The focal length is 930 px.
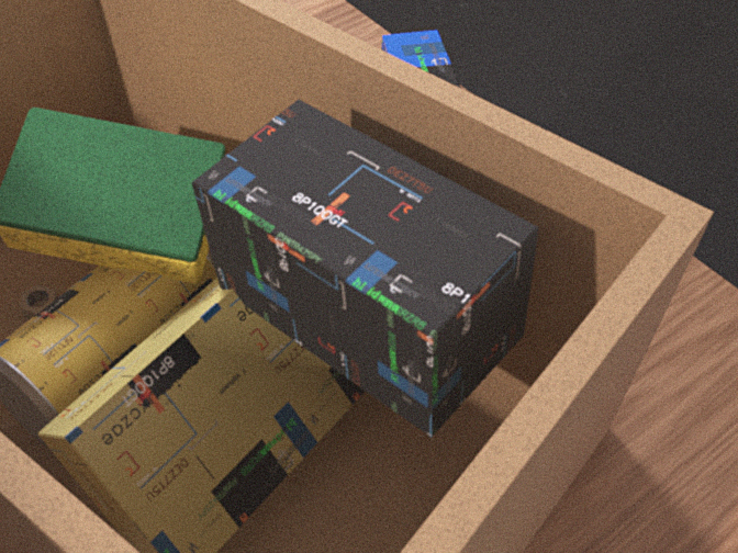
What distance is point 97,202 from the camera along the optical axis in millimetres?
461

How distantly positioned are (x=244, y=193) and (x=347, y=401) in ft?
0.455

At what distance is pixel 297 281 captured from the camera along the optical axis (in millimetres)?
388

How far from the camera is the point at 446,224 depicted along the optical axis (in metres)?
0.374

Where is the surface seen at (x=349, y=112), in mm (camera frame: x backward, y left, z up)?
(-463, 10, 82)

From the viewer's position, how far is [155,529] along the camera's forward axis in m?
0.408

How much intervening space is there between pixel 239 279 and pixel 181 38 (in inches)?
6.47

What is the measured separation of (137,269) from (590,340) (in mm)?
245

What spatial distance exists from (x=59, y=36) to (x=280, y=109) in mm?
149

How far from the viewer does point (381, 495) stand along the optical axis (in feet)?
1.565

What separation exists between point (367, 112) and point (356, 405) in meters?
0.161

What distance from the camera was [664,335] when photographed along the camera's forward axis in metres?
0.556

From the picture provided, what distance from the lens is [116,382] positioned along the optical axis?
417 mm

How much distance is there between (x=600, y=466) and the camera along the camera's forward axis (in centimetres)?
49.8

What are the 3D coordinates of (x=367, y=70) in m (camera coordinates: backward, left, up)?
(-0.436, 0.001, 0.097)

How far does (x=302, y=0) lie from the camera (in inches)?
29.84

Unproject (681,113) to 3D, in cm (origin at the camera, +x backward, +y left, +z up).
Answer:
(-164.3, -54.1, 28.3)
